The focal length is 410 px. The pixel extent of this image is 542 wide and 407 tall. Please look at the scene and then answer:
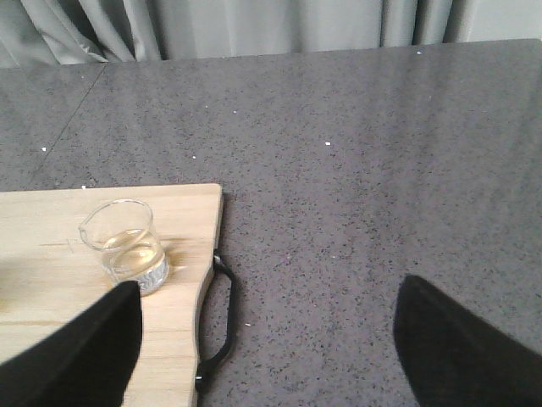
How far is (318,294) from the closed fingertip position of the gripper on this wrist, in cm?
22.1

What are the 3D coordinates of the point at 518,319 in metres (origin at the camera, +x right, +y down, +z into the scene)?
(0.178, 0.091, 0.305)

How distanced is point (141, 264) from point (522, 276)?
0.970 feet

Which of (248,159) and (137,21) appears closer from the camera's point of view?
(248,159)

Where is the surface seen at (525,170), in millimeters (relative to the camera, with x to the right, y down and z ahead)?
(255, -25, 424)

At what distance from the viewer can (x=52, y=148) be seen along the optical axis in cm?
50.2

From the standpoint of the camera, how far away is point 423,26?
64.6cm

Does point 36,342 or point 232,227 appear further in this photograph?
point 232,227

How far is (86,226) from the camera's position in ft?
0.972

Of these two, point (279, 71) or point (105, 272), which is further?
point (279, 71)

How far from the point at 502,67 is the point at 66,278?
0.594 m

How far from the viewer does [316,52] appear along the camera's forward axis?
65.4 cm

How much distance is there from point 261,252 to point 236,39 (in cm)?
40.9

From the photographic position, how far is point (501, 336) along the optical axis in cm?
8.3

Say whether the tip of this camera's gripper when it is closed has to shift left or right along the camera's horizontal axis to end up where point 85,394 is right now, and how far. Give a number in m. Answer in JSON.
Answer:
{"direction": "left", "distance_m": 0.037}

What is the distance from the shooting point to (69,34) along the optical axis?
2.070ft

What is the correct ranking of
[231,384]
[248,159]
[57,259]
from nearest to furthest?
[231,384] → [57,259] → [248,159]

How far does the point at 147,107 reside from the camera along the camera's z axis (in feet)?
1.842

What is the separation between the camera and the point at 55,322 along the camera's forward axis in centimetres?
30.5

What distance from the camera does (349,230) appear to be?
379 millimetres

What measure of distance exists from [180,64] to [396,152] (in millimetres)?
373

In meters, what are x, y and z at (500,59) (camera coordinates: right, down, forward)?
(0.323, -0.192, 0.598)

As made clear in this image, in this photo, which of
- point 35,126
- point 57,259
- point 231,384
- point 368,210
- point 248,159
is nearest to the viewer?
point 231,384

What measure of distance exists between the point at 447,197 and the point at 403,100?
0.182m

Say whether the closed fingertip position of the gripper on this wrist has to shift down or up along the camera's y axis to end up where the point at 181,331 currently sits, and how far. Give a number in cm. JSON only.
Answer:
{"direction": "down", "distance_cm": 6.4}

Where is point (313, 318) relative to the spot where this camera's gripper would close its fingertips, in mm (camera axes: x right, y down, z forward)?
(29, 62, 198)

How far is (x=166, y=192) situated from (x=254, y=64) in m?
0.317
